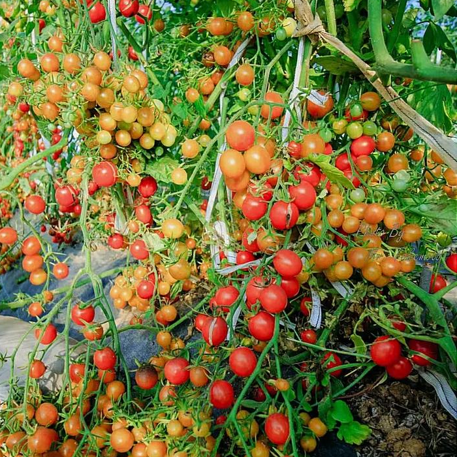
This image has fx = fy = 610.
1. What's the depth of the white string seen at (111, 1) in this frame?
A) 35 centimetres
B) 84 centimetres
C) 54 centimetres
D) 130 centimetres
B
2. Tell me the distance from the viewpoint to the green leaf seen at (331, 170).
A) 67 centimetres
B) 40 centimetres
A
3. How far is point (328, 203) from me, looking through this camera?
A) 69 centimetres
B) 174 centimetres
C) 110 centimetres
A
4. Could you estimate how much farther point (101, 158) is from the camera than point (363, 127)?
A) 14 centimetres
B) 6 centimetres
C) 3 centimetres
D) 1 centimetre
A
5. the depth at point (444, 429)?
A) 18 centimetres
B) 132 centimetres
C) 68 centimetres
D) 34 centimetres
C
